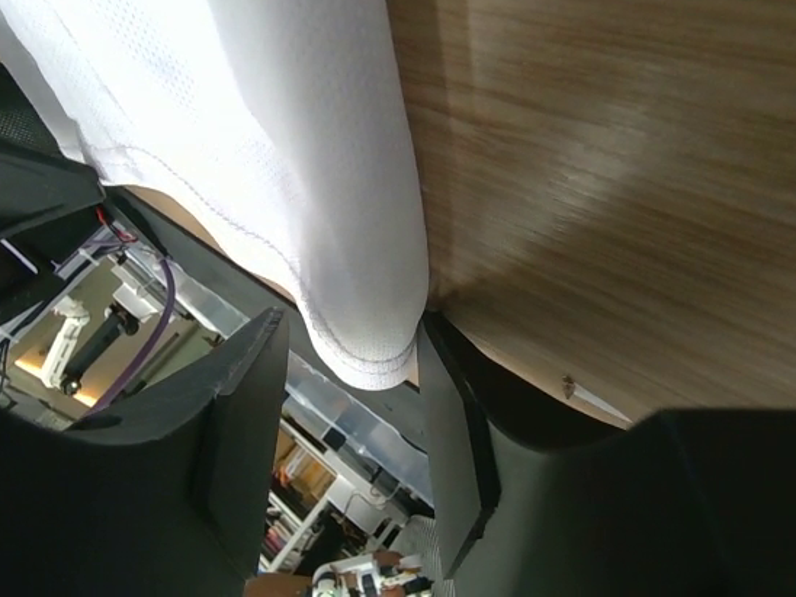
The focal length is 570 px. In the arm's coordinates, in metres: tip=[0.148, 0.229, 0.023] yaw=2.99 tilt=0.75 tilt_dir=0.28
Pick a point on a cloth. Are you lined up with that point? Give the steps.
Cloth: at (247, 7)
Where the gripper would land if lowered straight down: (350, 316)
Offset right in the picture ≈ -0.023 m
Offset up in the picture ≈ 0.084 m
Picture right, in the arm's axes = (cos(yaw), sin(yaw)) = (cos(2.99), sin(2.99)) = (-0.989, 0.151)
Picture up, in the arm's axes = (-sin(yaw), cos(yaw)) = (-0.151, -0.989)
Move = offset right × picture right + offset up × picture up = -0.023 × (-0.989, 0.151) + 0.084 × (-0.151, -0.989) = (0.010, -0.087) m
New position = tip + move = (0.148, 0.229) + (0.010, -0.087) = (0.158, 0.142) m
Distance to move = √(0.010² + (-0.087)²) = 0.088 m
Lined up (within 0.02 m)? 0.088 ≥ 0.02, so no
